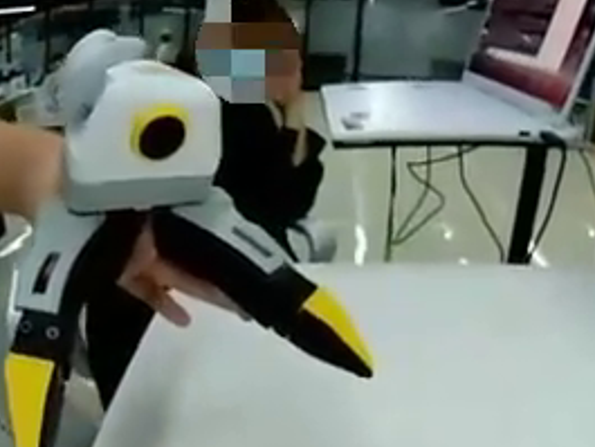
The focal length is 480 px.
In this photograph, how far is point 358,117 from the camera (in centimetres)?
50.9

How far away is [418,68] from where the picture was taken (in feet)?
16.424

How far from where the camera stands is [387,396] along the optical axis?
12.17 inches

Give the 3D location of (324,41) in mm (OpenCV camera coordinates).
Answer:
(208, -2076, 5156)

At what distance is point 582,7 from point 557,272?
31.4cm

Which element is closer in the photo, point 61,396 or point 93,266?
point 61,396

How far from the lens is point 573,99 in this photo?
43.6 cm

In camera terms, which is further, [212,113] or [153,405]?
[153,405]

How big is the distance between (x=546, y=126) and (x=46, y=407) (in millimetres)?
499

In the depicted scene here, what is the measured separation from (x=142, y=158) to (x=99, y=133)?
23 mm

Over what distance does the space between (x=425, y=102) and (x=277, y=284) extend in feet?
1.449

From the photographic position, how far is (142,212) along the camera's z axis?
0.246 m

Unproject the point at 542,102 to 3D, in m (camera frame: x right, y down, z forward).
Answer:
(0.269, -0.154, 0.489)

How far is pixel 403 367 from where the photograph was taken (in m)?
0.339

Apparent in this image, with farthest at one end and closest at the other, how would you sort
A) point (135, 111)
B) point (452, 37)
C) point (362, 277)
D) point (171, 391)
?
point (452, 37), point (362, 277), point (171, 391), point (135, 111)

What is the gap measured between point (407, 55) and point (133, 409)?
525.3 centimetres

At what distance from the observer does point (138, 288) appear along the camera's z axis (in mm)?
288

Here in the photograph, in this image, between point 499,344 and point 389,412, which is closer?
point 389,412

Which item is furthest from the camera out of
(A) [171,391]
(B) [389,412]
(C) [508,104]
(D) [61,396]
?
(C) [508,104]

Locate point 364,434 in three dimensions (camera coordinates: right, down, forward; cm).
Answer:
(4.0, 13.3, 27.8)

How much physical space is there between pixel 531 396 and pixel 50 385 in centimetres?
30.3

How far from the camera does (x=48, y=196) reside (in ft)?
0.762

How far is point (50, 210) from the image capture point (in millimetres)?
210
